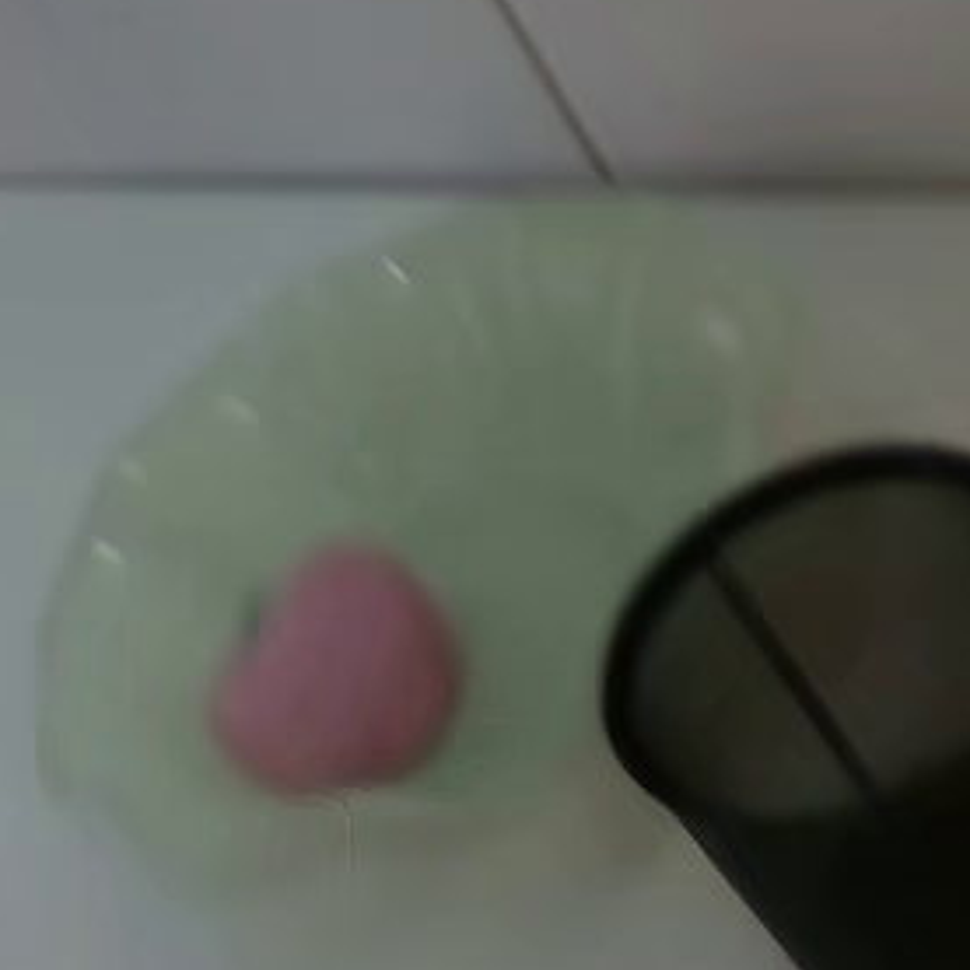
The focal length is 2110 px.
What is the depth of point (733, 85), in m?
0.600
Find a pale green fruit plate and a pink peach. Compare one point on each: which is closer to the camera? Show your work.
Pale green fruit plate: pixel (611, 369), depth ≈ 57.7 cm
Pink peach: pixel (337, 674), depth ≈ 52.1 cm
Compare the depths: 52.1 < 57.7
Closer: pink peach
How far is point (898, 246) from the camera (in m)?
0.574
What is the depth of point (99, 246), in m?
0.833
